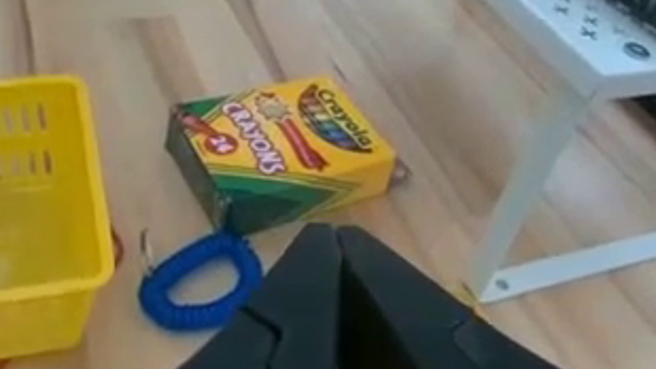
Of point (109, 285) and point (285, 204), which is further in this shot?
point (285, 204)

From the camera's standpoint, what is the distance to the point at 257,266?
31.3 centimetres

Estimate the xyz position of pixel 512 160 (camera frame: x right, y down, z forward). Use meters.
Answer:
(0.108, -0.015, 0.415)

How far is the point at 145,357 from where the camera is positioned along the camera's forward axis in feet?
0.910

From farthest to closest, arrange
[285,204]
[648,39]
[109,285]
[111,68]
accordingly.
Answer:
[111,68], [285,204], [109,285], [648,39]

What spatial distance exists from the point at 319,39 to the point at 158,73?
0.119 meters

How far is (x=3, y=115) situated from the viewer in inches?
11.48

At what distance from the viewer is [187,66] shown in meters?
0.415

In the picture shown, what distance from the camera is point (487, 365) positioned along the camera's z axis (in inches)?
2.59

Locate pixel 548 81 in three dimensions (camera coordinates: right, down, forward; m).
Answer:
(0.152, -0.072, 0.485)

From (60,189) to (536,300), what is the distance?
233mm

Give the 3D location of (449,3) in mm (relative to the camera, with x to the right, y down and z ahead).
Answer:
(94, -143, 542)

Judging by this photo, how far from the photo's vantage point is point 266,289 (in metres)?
0.082

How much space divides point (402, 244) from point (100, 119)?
17.4 centimetres

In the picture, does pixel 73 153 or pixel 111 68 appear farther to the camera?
pixel 111 68

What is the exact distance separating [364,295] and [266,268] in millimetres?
242

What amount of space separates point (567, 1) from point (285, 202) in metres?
0.152

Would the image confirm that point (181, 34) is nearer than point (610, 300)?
No

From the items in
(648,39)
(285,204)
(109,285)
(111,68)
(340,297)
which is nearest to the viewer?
(340,297)

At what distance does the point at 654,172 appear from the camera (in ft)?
1.426

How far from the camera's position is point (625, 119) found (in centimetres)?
47.1

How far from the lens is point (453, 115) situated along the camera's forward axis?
43.6cm

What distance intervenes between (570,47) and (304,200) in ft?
0.473
